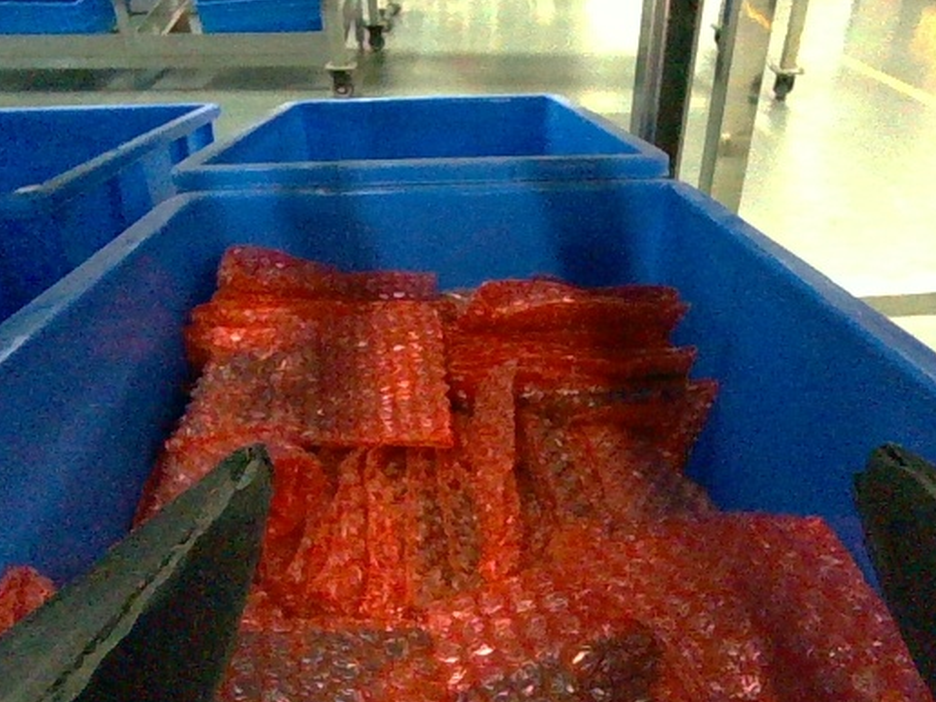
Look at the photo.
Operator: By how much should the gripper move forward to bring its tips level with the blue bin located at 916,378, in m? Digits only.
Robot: 0.126
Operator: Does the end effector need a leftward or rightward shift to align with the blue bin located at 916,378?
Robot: right
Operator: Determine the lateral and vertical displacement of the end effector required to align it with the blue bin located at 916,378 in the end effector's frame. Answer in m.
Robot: right: 0.133, down: 0.076
